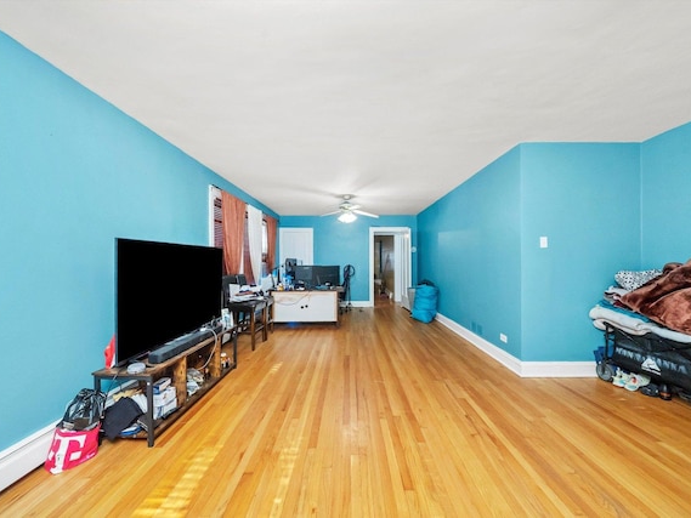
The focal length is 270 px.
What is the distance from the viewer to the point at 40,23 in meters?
1.43

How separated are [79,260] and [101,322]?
499mm

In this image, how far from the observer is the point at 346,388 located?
261cm

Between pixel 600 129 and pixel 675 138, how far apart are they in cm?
72

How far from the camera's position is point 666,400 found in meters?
2.30

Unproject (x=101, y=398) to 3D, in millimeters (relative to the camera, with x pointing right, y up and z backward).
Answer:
(-1630, -934, -1825)

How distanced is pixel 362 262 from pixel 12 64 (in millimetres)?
6183

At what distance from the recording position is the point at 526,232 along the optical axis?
114 inches

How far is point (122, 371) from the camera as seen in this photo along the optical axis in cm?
185

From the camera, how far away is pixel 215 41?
59.4 inches

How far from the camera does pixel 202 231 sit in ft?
11.3

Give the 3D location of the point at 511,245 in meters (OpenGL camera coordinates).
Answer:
(1.94, 0.16, -3.05)

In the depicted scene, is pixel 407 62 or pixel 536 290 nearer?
pixel 407 62

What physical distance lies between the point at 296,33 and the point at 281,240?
5.93 metres

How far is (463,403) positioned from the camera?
2317 mm

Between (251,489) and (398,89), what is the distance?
8.80 feet

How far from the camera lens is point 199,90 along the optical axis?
77.0 inches

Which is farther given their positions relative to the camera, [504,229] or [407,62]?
[504,229]

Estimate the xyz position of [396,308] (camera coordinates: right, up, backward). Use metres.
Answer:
(1.33, -1.28, -6.85)

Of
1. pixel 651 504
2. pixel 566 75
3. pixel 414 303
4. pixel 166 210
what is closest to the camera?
pixel 651 504

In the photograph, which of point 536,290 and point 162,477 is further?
point 536,290

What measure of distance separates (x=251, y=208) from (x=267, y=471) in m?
4.24

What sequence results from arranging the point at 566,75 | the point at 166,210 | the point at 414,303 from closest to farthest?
the point at 566,75
the point at 166,210
the point at 414,303
